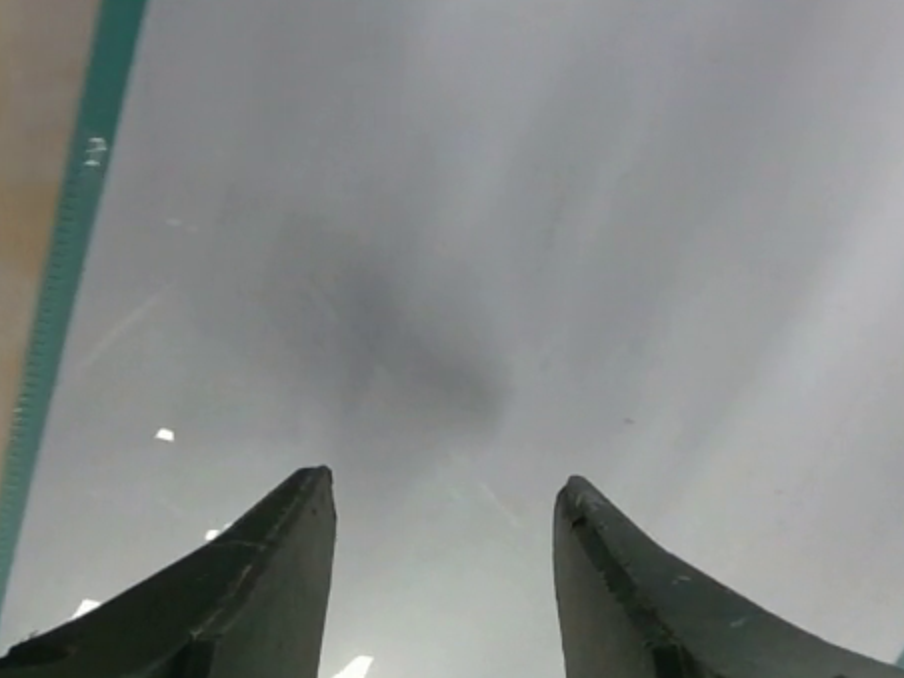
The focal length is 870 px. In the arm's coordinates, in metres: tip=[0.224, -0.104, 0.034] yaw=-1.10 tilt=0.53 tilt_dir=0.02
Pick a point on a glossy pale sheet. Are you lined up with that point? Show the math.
Glossy pale sheet: pixel (575, 149)
Spot straight below the gripper: (408, 442)
Gap right in the image: about 0.030 m
Gap up in the image: about 0.055 m
Image right, in the arm's axes = (cos(yaw), sin(yaw)) = (cos(-1.10), sin(-1.10)) = (0.454, -0.891)
Image up, in the arm's axes = (-sin(yaw), cos(yaw)) = (0.891, 0.454)
Move = gap right * image right + gap up * image up = 0.030 * (0.454, -0.891) + 0.055 * (0.891, 0.454) = (0.063, -0.002) m
Target = tip + move = (0.224, -0.104) + (0.063, -0.002) = (0.287, -0.106) m
Length of the move = sqrt(0.063^2 + (-0.002)^2) = 0.063 m
Lined up (within 0.02 m)? 0.063 >= 0.02, so no
